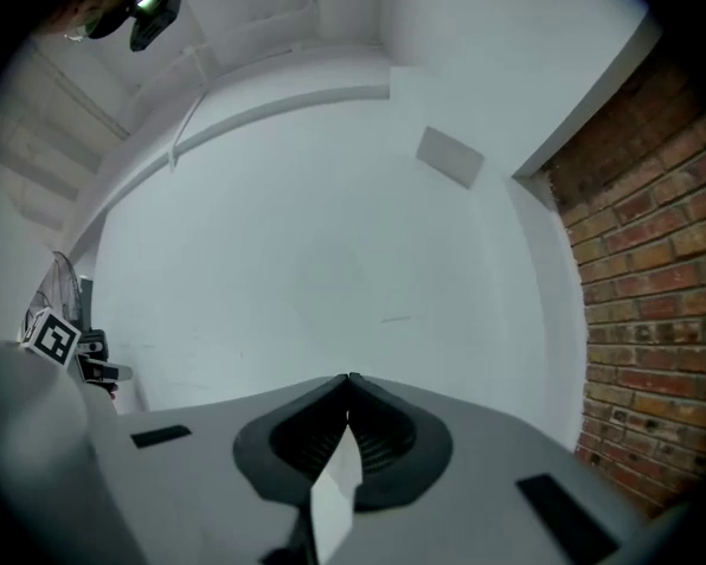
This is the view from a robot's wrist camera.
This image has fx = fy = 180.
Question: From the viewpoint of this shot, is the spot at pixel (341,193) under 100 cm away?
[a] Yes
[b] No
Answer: [a]

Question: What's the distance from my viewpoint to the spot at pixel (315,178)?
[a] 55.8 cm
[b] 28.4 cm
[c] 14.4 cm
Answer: [a]

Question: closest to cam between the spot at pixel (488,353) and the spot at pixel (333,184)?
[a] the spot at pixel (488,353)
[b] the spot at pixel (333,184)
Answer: [a]

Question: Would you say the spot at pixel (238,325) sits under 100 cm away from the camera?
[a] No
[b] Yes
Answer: [b]

